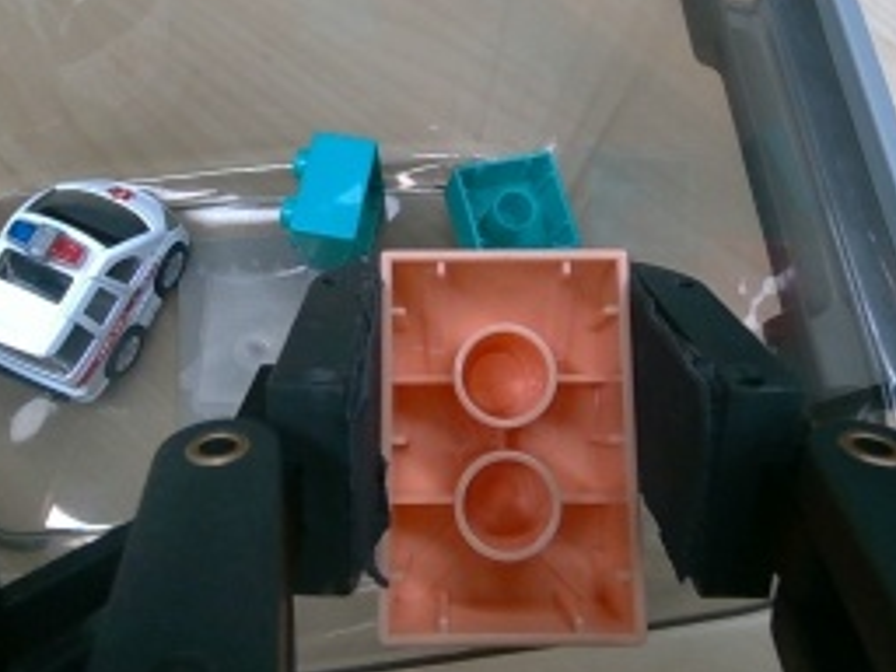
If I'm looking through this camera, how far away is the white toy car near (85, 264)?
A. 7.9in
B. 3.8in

A

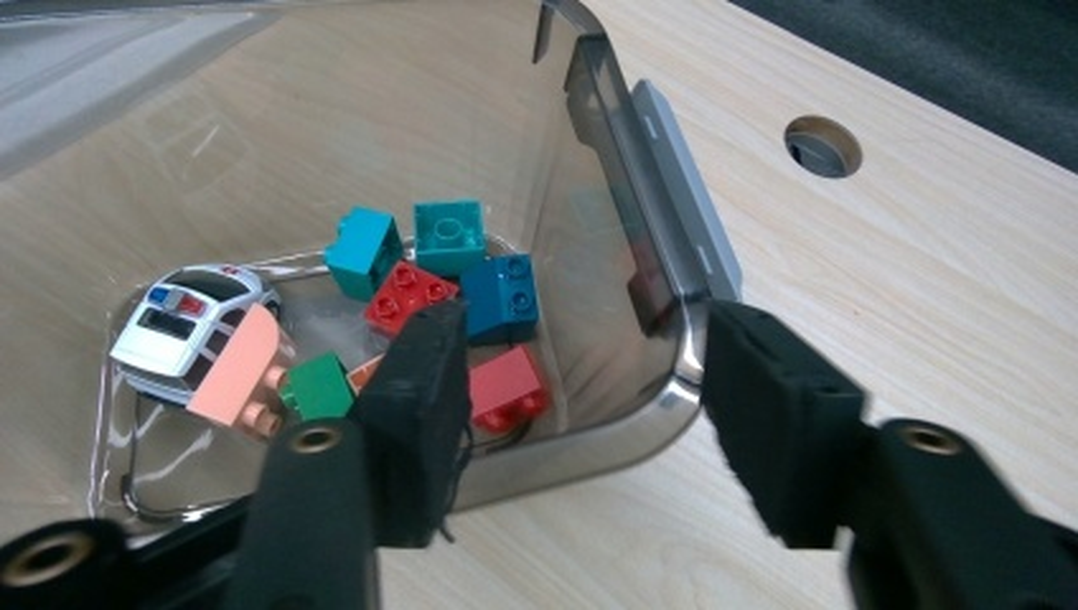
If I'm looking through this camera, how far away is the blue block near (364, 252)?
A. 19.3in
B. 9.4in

B

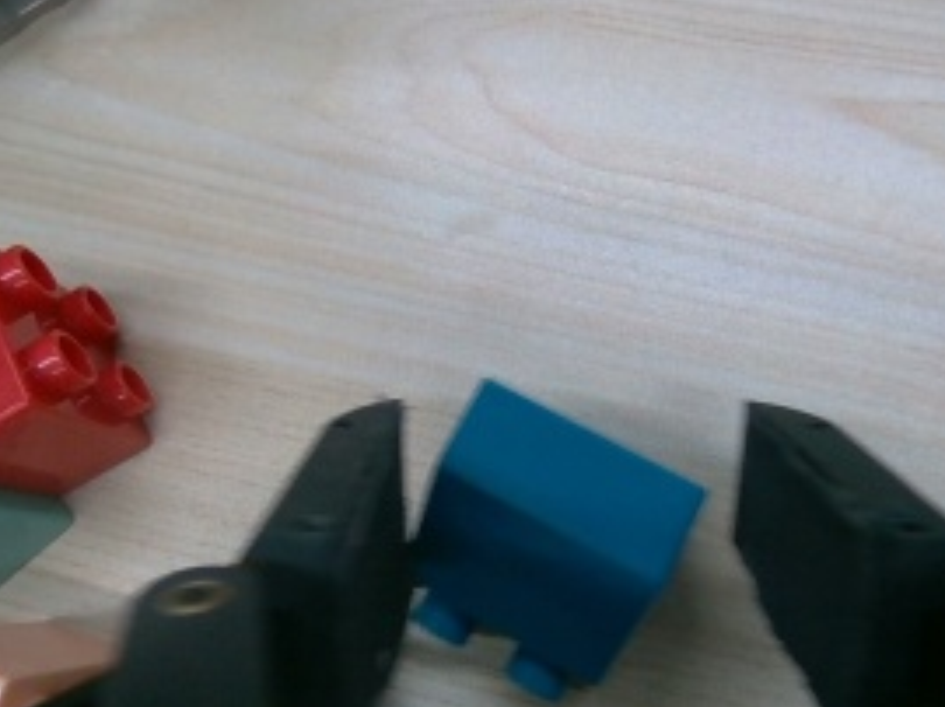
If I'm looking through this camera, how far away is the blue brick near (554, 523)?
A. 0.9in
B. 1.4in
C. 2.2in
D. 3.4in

D

